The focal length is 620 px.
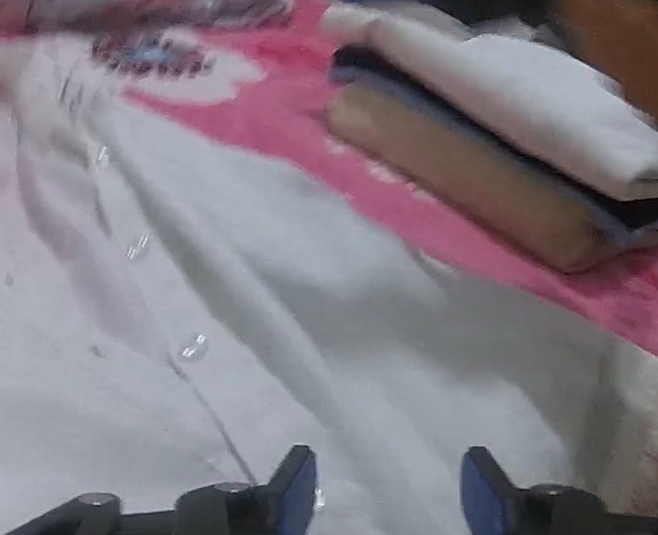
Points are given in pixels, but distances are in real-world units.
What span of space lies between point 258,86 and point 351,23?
0.140m

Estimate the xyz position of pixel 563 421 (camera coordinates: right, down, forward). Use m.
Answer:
(0.111, 0.073, 0.275)

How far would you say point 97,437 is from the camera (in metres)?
0.201

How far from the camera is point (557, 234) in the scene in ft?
1.329

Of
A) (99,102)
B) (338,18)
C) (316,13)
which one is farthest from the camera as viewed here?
(316,13)

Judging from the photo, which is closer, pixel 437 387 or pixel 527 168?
pixel 437 387

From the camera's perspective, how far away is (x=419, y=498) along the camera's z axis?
0.695ft

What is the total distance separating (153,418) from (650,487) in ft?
0.986

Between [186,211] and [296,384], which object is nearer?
[296,384]

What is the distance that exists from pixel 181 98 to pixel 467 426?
39.0 cm

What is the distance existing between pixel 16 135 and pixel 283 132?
0.218 metres

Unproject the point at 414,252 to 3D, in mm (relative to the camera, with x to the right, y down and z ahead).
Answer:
(49, -9, 355)

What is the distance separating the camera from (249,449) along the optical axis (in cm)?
21.4

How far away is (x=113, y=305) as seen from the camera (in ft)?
0.849

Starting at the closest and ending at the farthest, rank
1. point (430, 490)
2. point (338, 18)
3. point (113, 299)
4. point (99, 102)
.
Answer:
point (430, 490) < point (113, 299) < point (99, 102) < point (338, 18)

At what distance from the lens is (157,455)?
203mm

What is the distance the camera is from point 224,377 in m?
0.242

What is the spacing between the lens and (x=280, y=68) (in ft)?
2.242

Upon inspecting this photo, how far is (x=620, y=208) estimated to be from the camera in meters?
0.396

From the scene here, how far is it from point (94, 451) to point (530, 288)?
275mm

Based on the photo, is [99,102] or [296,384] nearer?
[296,384]

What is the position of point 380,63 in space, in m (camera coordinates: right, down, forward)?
(0.040, -0.169, 0.496)

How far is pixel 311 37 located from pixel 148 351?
2.348 ft
